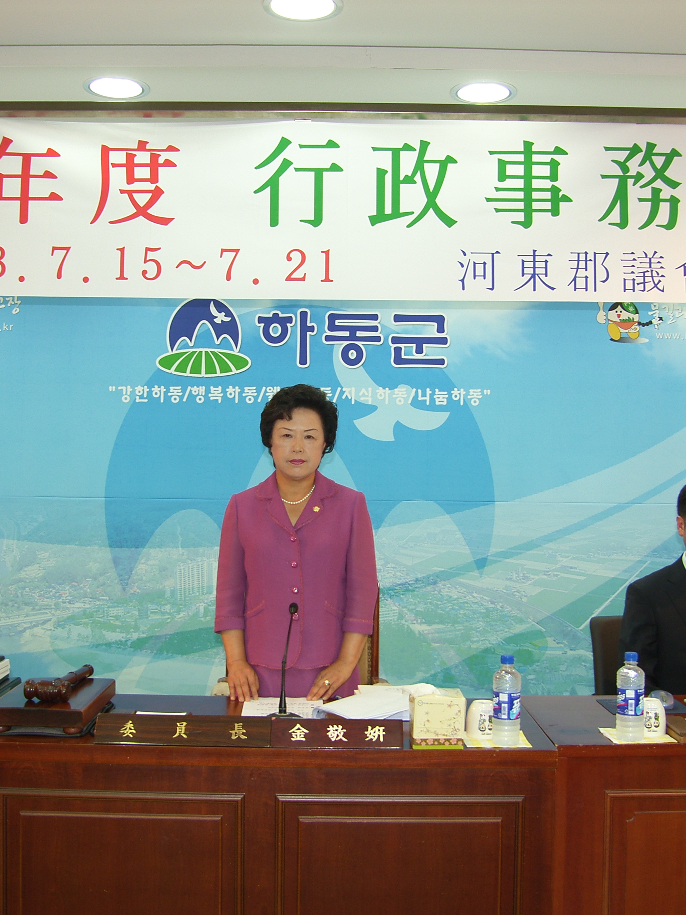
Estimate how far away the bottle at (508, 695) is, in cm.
286.0
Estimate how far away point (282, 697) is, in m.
3.02
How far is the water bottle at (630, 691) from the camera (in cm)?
289.0
